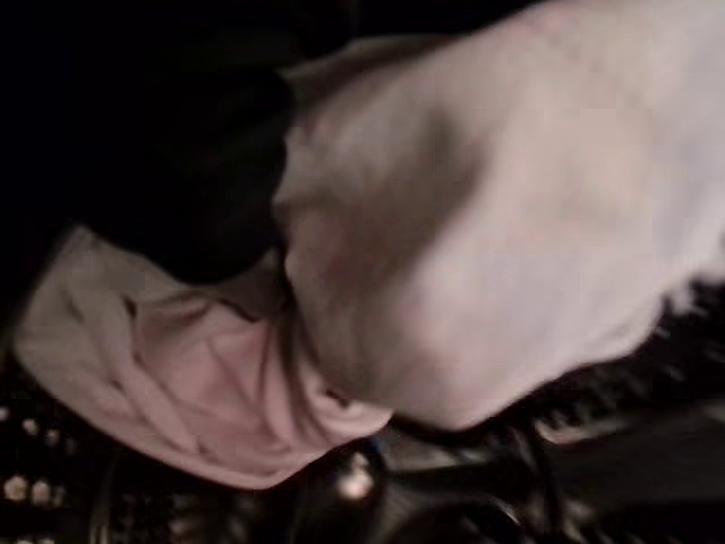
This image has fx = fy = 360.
**How far does the camera sit from the spot at pixel [220, 159]?**
66 millimeters

**How far apart are the spot at pixel [195, 163] and the spot at pixel [220, 159] in real space, point to point?**
5 millimeters

**camera to the spot at pixel [279, 54] distance pls**
67 millimeters

**Tell me if the spot at pixel [276, 130] is nearer to the camera than 97 millimeters. Answer yes or no.**
yes

**Distance of the spot at pixel [276, 130] relative to the spot at pixel [279, 54]?**
14 millimeters

**How far is the spot at pixel [195, 163] from where the picture was taken?**
67 millimeters

